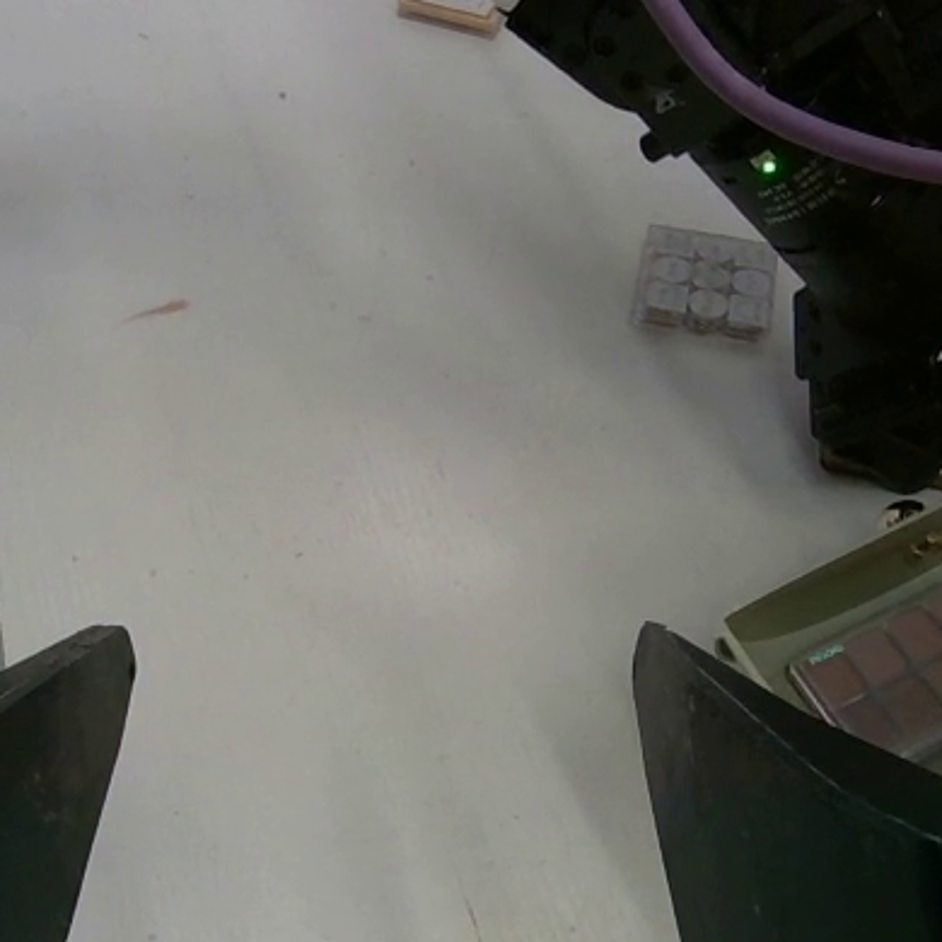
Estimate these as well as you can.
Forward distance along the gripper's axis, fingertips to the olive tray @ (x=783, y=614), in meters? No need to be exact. 0.11 meters
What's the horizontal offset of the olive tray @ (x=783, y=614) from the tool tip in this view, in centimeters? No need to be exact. right: 13 centimeters
